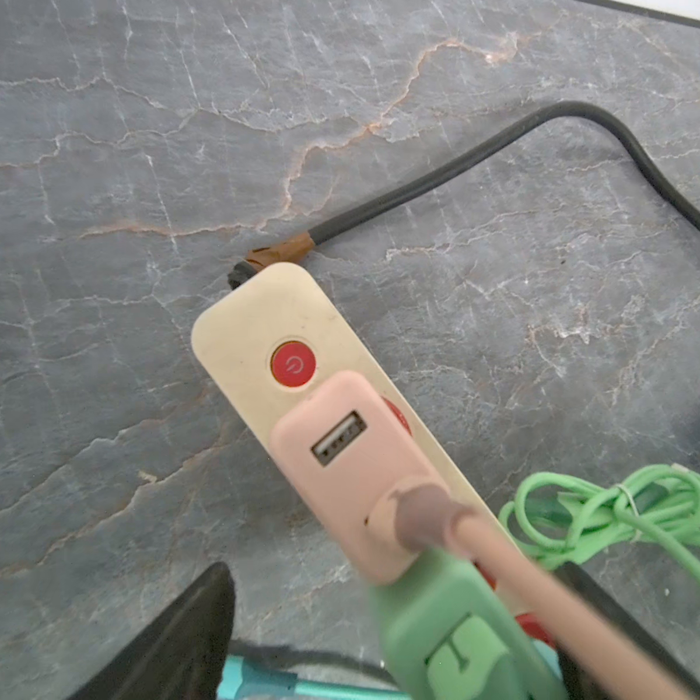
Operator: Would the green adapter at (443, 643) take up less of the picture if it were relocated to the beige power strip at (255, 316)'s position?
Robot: Yes.
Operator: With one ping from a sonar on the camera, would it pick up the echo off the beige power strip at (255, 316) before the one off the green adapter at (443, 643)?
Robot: No.
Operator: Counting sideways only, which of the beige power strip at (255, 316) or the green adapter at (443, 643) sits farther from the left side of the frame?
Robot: The green adapter.
